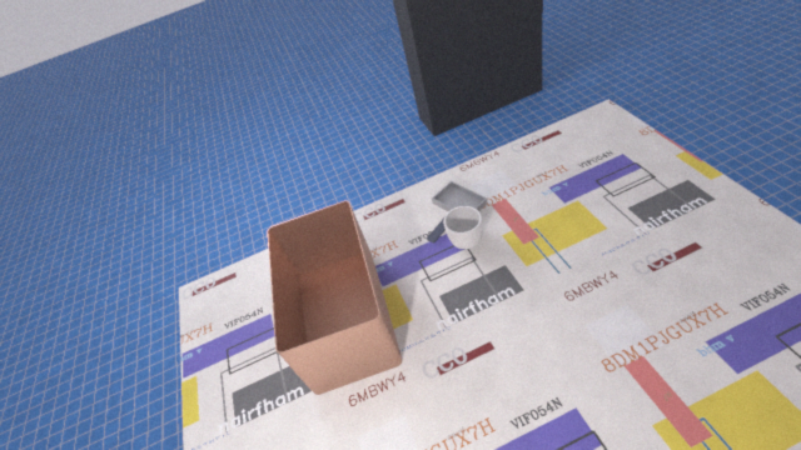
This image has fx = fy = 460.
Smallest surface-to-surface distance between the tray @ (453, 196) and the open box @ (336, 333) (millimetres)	167 millimeters
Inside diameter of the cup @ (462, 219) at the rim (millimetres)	62 millimeters
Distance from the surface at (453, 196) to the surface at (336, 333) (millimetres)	429 millimeters
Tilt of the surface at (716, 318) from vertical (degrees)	90 degrees
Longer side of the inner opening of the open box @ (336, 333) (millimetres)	249 millimeters
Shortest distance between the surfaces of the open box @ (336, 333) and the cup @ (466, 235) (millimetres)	145 millimeters
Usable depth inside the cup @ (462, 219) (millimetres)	47 millimeters
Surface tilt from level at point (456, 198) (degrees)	0 degrees
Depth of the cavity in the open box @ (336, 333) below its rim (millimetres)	141 millimeters
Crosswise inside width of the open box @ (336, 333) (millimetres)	146 millimeters
